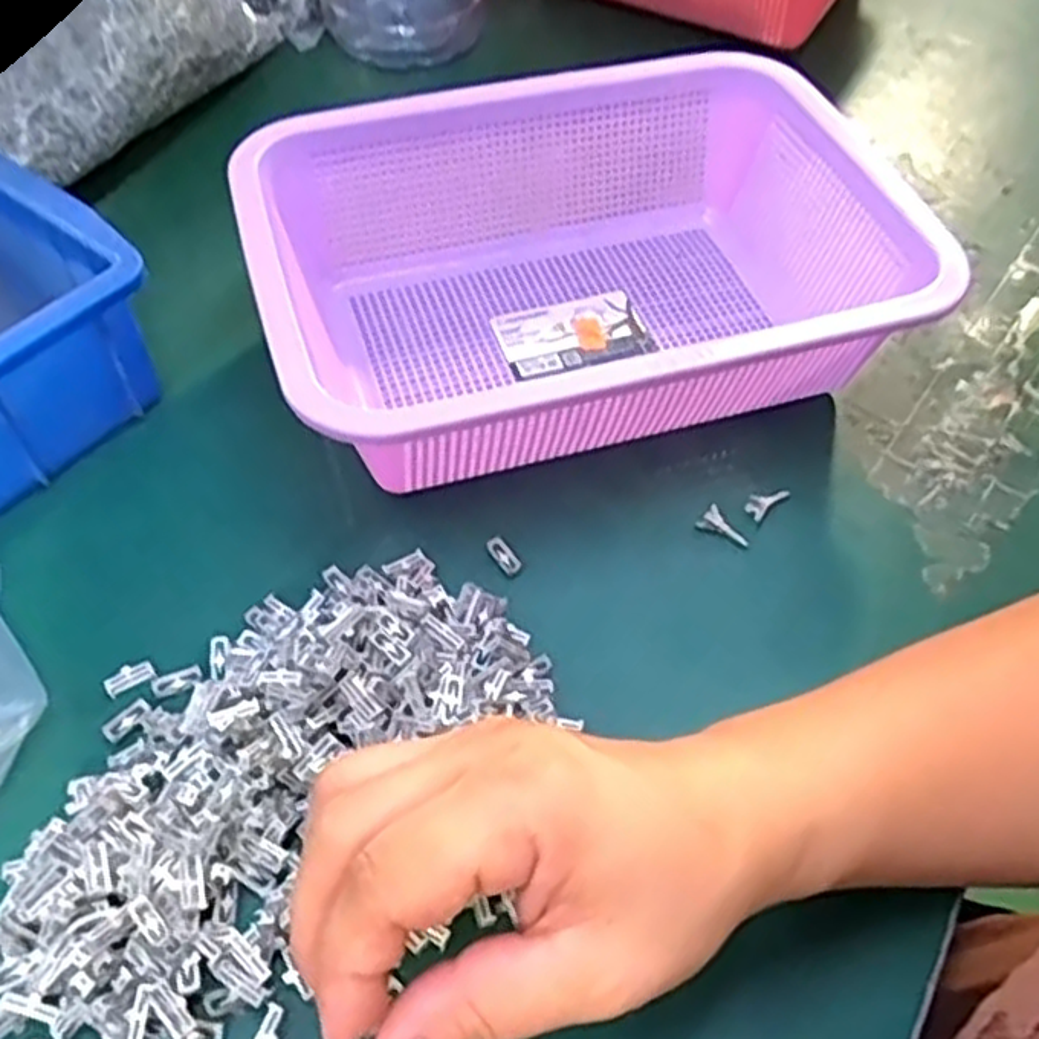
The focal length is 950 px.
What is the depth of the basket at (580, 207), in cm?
41.0
